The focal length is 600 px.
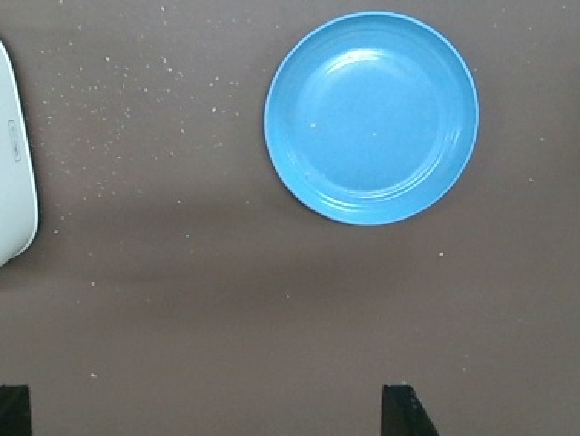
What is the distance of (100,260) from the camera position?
0.590 m

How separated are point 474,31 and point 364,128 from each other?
13.8 cm

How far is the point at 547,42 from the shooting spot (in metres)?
0.570

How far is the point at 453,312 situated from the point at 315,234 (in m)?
0.166

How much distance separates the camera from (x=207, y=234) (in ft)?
1.941

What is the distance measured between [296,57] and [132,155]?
0.183m

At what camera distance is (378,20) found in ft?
1.743

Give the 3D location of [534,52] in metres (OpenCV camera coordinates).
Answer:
(0.232, -0.158, 0.571)

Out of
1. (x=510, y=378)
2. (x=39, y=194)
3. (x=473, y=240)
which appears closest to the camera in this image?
(x=39, y=194)

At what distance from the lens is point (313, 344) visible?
630 mm

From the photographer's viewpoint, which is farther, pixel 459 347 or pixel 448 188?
pixel 459 347

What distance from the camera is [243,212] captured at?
58.9 centimetres

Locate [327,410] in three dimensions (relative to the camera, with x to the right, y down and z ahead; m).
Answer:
(0.038, 0.203, 0.650)

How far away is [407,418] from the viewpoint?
13.5 centimetres

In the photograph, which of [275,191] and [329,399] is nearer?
[275,191]

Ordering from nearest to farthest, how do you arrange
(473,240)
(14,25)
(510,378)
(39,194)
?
1. (14,25)
2. (39,194)
3. (473,240)
4. (510,378)

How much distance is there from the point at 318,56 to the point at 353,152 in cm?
9.8

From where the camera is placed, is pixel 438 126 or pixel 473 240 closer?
pixel 438 126

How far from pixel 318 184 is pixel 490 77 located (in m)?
0.194

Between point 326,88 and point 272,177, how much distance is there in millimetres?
100

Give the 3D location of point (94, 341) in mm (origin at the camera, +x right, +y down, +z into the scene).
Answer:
(-203, 127, 611)

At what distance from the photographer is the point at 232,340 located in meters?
0.622

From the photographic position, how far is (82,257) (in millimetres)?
587
